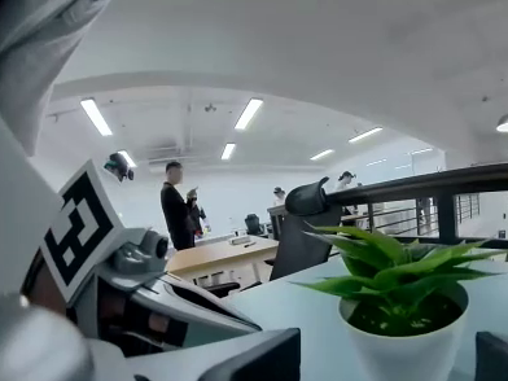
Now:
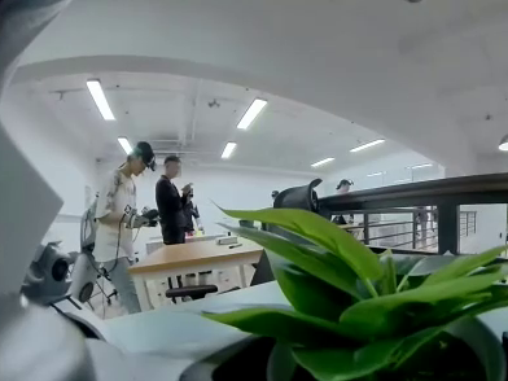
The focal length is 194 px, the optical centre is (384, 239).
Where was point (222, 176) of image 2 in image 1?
[223, 177]
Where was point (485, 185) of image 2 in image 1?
[477, 176]
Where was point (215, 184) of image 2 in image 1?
[217, 185]
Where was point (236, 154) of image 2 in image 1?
[236, 155]
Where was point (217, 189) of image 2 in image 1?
[219, 190]
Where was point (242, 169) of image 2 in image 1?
[243, 168]
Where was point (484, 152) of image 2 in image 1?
[483, 133]
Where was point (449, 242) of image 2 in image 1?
[448, 229]
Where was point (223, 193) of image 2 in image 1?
[226, 194]
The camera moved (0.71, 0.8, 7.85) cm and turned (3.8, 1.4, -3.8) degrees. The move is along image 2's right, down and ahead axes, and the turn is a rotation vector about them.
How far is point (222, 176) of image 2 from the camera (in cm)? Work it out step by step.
Match in image 1: (223, 177)
Lens distortion: too large to triangulate
Estimated depth ≈ 509.6 cm
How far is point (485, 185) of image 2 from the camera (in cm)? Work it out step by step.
Match in image 1: (477, 176)
Lens distortion: too large to triangulate
Estimated depth ≈ 46.7 cm
